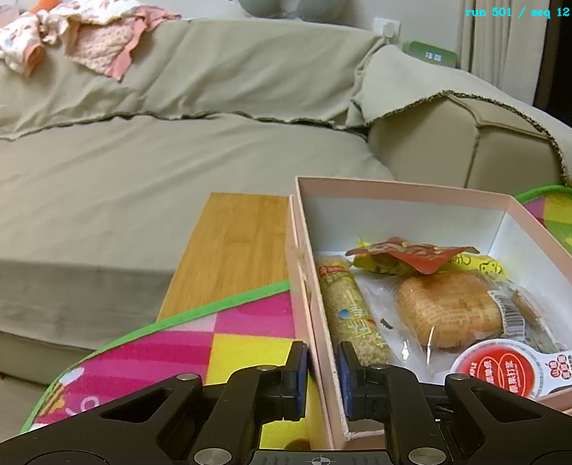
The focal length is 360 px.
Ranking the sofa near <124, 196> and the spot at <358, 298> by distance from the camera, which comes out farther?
It would be the sofa near <124, 196>.
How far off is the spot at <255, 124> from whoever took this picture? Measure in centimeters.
84.8 cm, roughly.
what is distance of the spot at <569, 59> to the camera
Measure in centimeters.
59.0 cm, roughly.
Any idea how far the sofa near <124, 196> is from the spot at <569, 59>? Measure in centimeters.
It comes to 98.3 cm.
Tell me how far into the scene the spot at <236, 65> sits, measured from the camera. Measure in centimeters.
It's 90.7 cm away.
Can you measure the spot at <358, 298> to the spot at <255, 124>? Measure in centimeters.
Roughly 70.1 cm.
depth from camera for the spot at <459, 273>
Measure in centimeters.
It's roughly 24.0 cm from the lens.
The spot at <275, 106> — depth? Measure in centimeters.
That's 94.6 cm.
